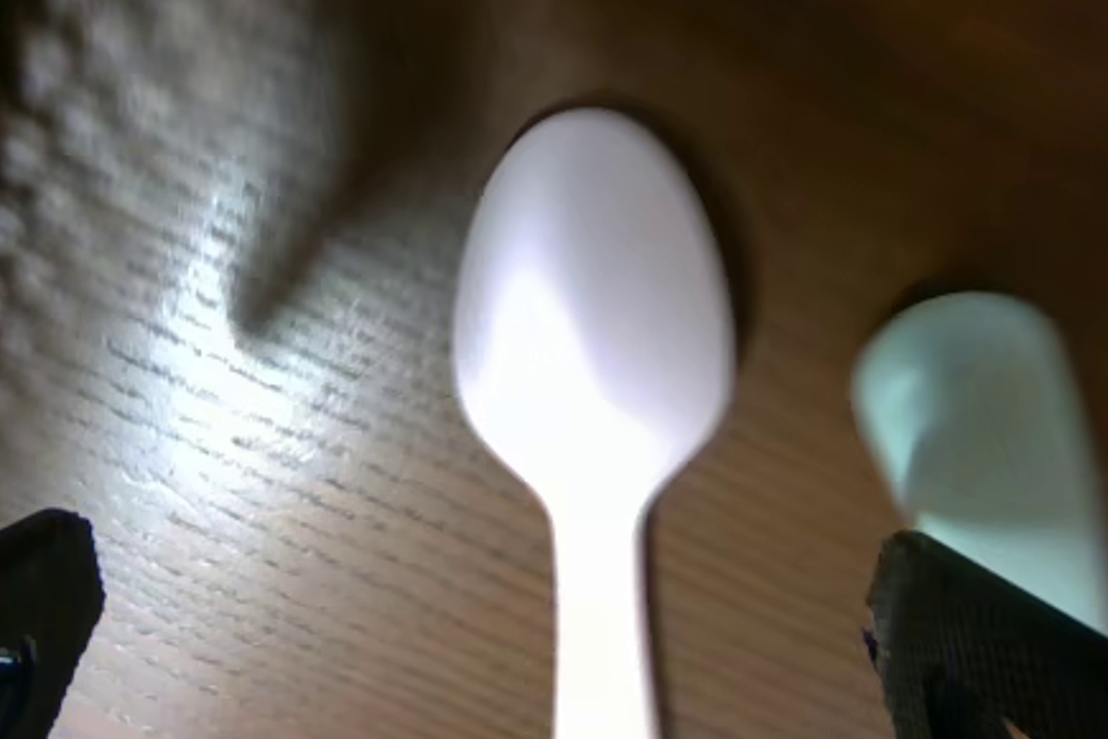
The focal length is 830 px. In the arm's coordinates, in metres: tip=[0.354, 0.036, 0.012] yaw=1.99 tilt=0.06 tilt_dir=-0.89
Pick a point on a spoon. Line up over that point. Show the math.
Spoon: at (594, 312)
Going straight down, the gripper lands at: (487, 446)
Offset right in the image ≈ 0.013 m
Offset up in the image ≈ 0.025 m
Image right, in the arm's axes = (cos(yaw), sin(yaw)) = (cos(1.99), sin(1.99)) = (-0.407, 0.913)
Image up, in the arm's axes = (-sin(yaw), cos(yaw)) = (-0.913, -0.407)
Move = offset right * image right + offset up * image up = 0.013 * (-0.407, 0.913) + 0.025 * (-0.913, -0.407) = (-0.028, 0.002) m
Target = tip + move = (0.354, 0.036) + (-0.028, 0.002) = (0.326, 0.038) m
Length of the move = sqrt((-0.028)^2 + 0.002^2) = 0.028 m
Lined up before the move (within 0.02 m)? 0.028 >= 0.02, so no
